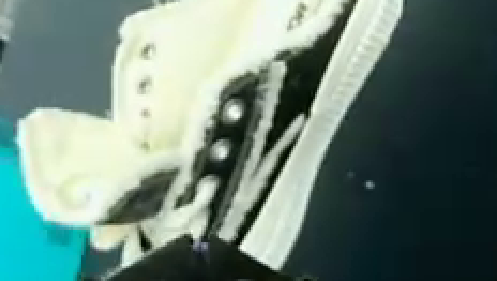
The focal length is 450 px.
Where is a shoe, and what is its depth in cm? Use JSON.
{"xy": [238, 76], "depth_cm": 17.7}
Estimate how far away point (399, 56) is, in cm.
22.5
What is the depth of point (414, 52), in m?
0.218
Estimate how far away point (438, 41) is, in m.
0.210
